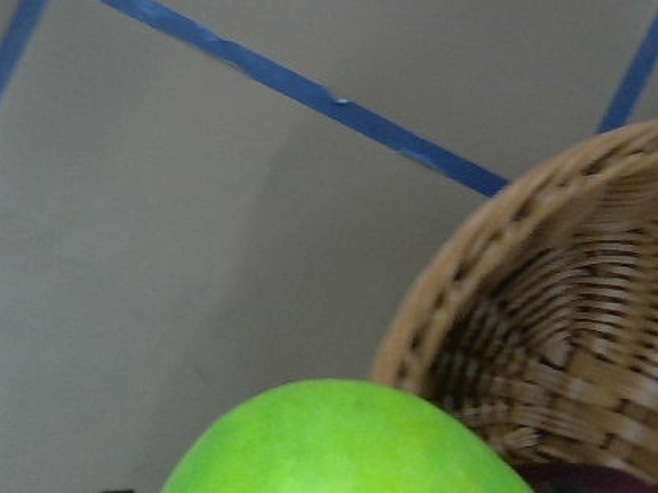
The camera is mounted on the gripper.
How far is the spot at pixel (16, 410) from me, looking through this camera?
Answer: 30 centimetres.
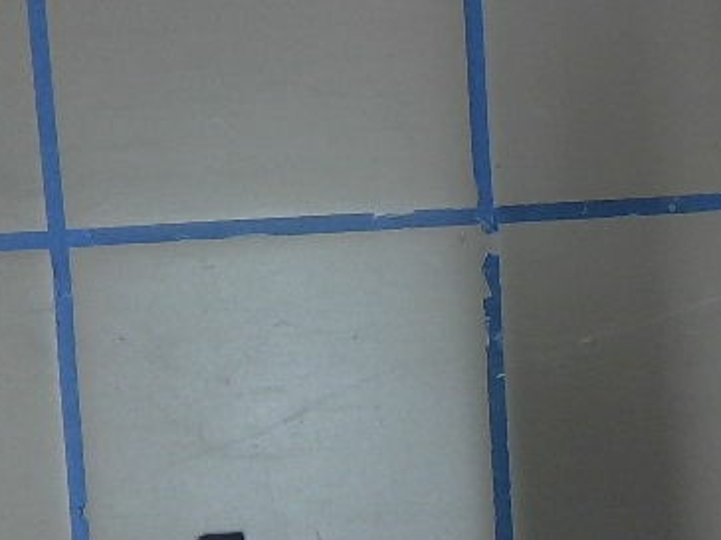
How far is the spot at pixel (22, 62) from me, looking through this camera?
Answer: 52 centimetres.
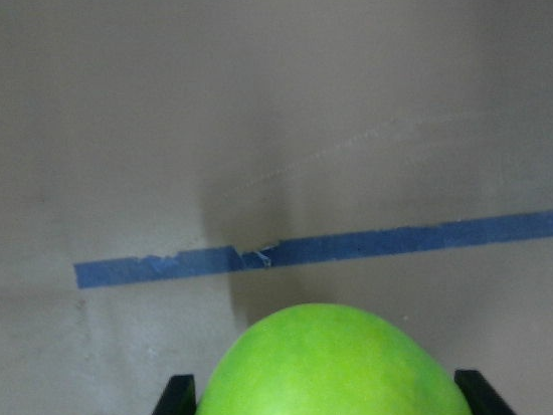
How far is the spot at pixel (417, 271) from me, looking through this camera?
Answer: 17 centimetres.
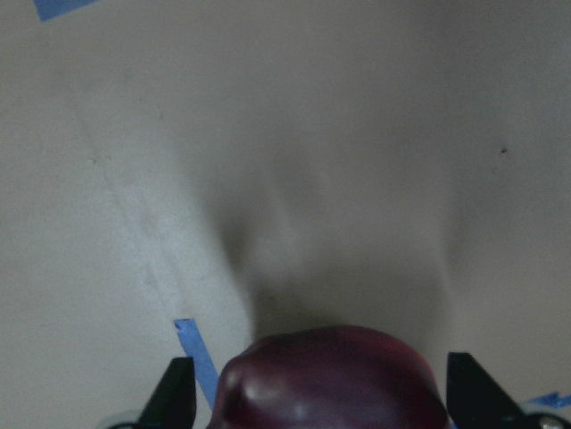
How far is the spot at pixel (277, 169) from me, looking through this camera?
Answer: 17 centimetres.
